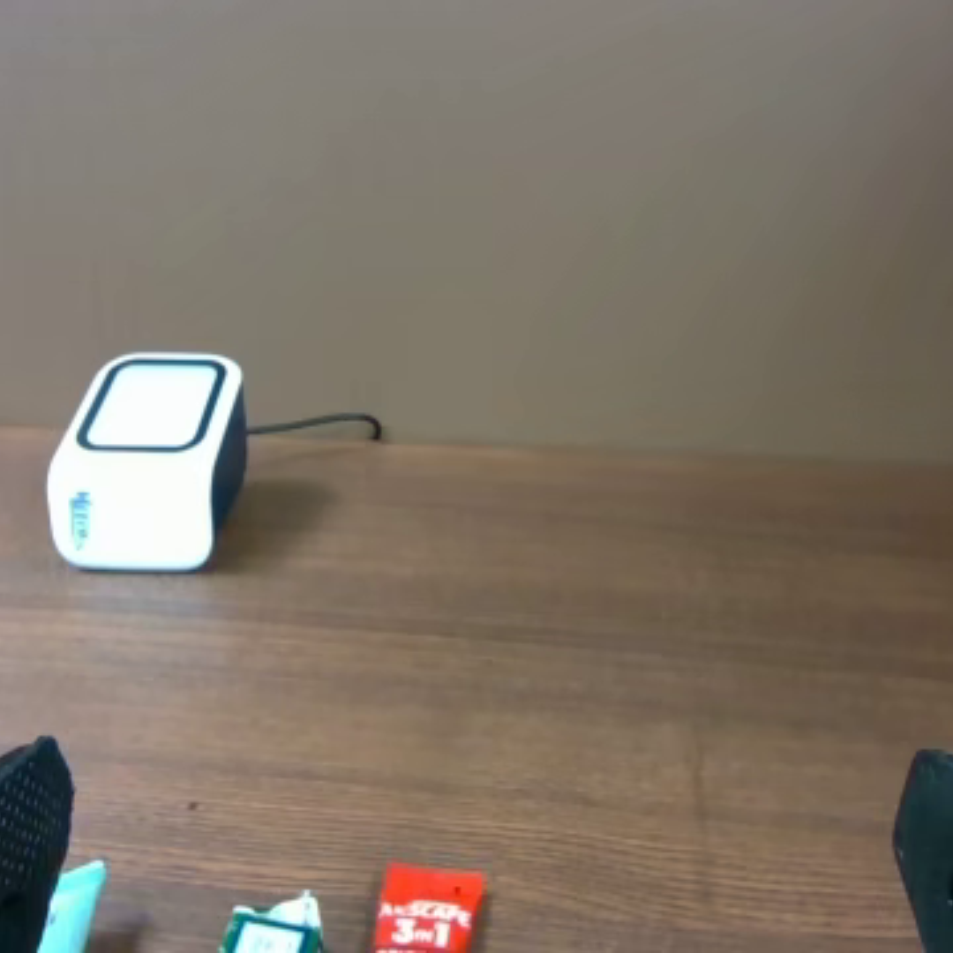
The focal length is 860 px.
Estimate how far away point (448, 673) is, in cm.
39.9
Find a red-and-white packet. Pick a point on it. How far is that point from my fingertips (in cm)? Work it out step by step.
Where the fingertips would meet: at (482, 788), depth: about 9.5 cm
Red-and-white packet: at (430, 898), depth: about 27.9 cm
Ahead = object depth - fingertip depth = 27.9 - 9.5 = 18.4 cm
Right of the fingertips: about -1.8 cm
Down from the fingertips: about 10.4 cm
Total distance = sqrt(ahead^2 + right^2 + down^2) = sqrt(18.4^2 + (-1.8)^2 + 10.4^2) = 21.2 cm
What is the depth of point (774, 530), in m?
0.53
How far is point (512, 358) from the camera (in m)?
0.61
